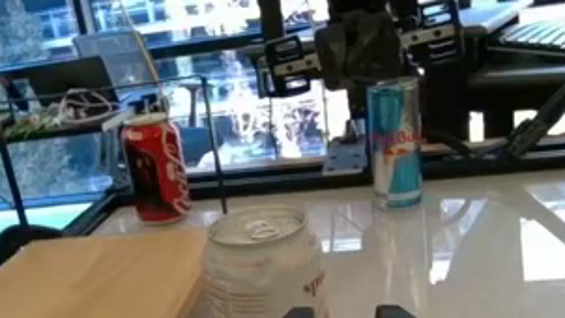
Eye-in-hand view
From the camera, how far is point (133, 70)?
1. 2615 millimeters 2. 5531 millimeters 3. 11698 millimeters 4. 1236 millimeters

1

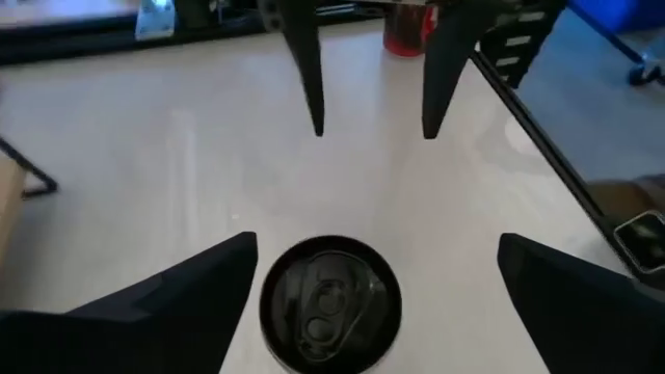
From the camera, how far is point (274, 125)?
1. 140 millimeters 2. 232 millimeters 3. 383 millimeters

3

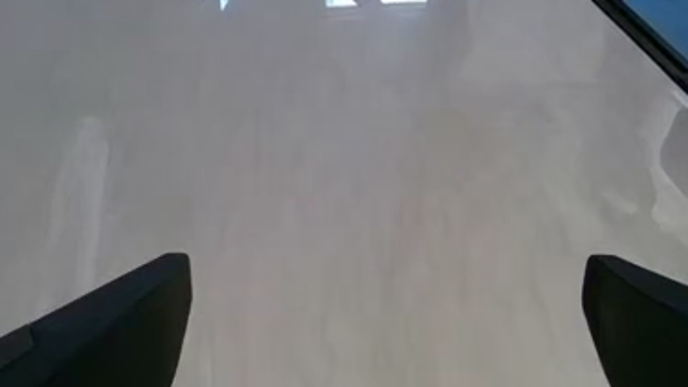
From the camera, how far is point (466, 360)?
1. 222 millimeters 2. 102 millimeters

1

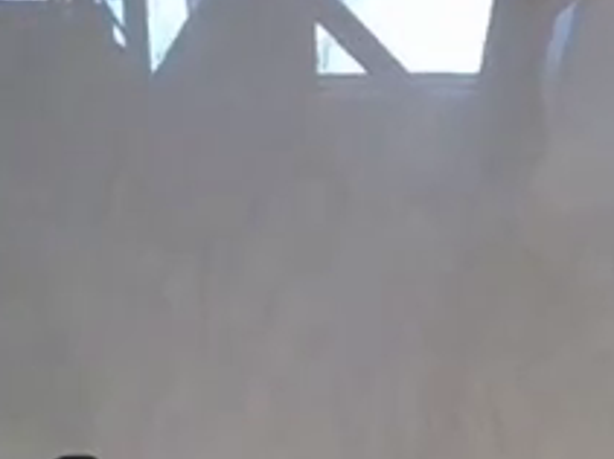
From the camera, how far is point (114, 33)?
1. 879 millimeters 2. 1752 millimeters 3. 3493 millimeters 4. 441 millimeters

4

